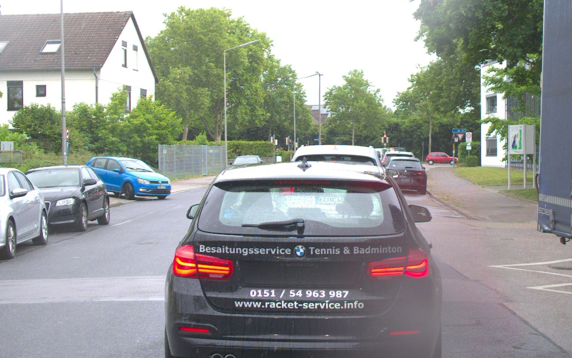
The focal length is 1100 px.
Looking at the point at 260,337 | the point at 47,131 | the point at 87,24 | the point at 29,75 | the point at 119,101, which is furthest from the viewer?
the point at 87,24

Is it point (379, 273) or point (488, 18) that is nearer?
point (379, 273)

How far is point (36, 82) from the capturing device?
63.1m

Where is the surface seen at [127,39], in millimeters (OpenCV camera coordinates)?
(-9443, -8254, 65184)

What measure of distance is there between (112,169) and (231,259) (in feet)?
112

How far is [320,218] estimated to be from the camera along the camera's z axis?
6.92m

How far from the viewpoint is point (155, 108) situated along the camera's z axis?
58982 mm

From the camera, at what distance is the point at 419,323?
6.20 m

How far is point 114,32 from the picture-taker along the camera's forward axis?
66001 millimetres

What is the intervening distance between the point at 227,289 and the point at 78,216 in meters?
16.5

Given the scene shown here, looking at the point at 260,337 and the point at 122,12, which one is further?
the point at 122,12

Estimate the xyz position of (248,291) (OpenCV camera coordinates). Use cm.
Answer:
(-22, 64, 629)

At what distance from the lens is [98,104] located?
59.0 m

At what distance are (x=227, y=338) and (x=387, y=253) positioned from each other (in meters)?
1.03

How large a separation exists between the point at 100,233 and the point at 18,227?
15.6ft

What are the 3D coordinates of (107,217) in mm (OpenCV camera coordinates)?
(-4118, 873, 25382)

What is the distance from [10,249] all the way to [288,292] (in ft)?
36.9

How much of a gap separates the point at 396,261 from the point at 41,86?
59.0 meters

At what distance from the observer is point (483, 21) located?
31.0 meters

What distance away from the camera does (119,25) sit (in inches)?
2628

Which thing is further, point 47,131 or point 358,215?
point 47,131

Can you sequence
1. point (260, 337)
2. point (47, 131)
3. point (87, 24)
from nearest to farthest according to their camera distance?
point (260, 337), point (47, 131), point (87, 24)

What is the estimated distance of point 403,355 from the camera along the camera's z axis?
6.23m
